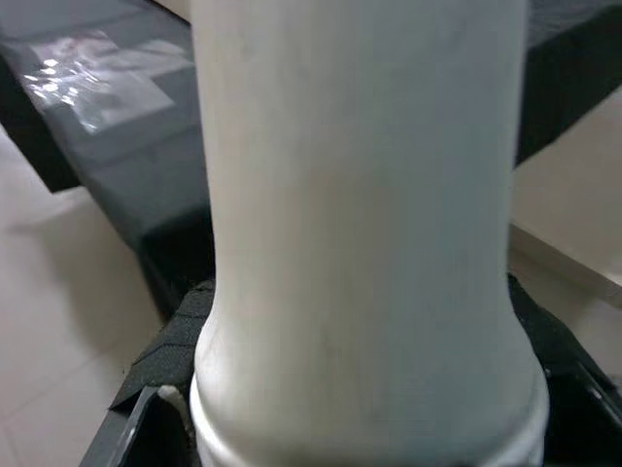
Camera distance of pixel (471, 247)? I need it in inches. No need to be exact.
Roughly 2 inches
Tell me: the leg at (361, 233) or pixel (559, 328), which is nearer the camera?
The leg at (361, 233)
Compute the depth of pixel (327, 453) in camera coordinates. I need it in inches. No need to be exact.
Roughly 2 inches
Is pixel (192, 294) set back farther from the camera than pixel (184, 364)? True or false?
True
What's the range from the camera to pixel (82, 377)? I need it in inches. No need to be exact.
Roughly 33 inches
